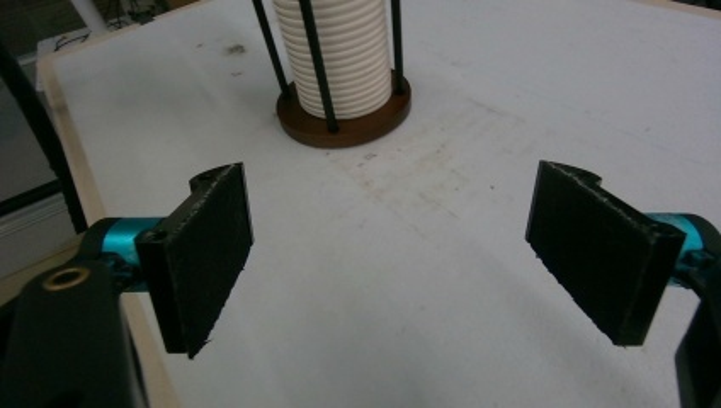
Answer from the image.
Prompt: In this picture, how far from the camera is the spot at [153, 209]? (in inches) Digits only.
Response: 9.7

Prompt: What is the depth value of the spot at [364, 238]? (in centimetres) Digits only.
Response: 21.0

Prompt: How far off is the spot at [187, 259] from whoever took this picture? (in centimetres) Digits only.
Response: 7.4

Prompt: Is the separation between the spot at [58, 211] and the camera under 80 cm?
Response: No

